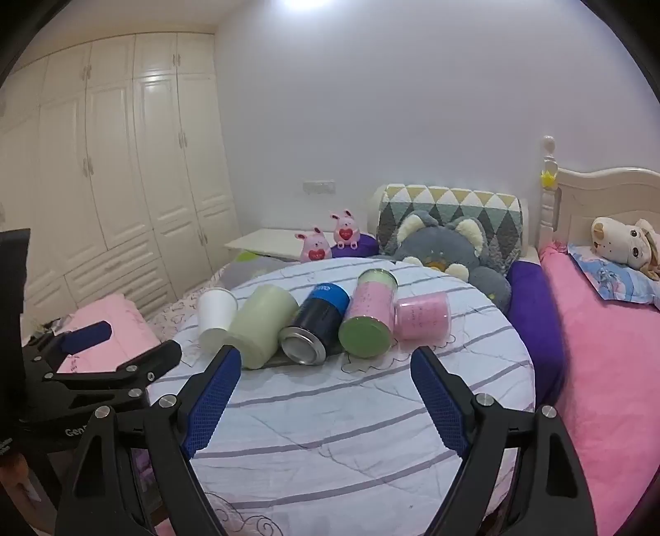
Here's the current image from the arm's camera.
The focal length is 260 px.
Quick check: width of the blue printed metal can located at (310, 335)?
I'd put it at 6.3 centimeters.
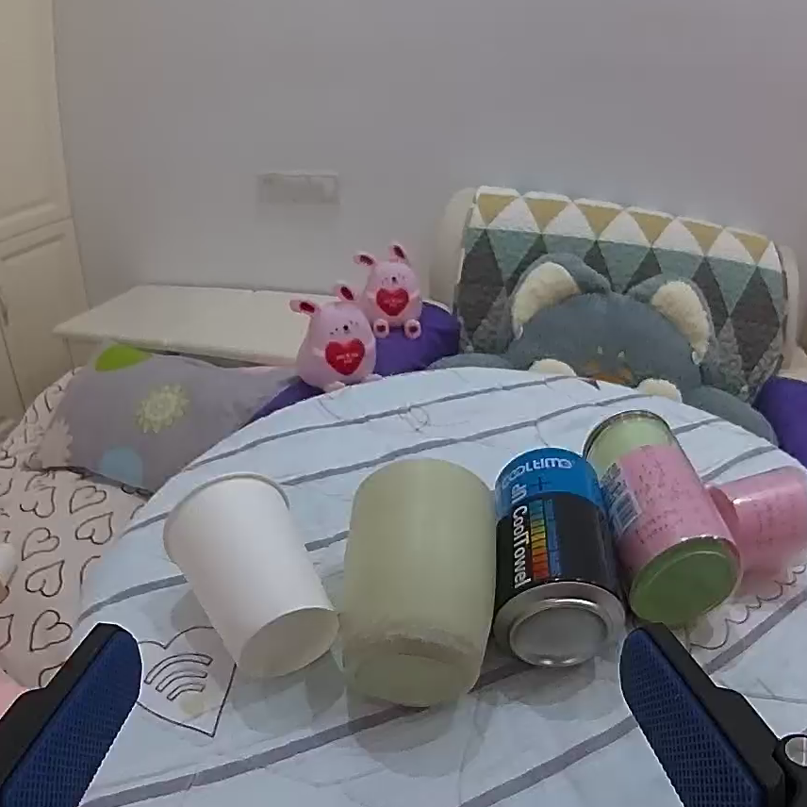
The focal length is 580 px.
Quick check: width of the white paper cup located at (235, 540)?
I'd put it at 5.7 centimeters.
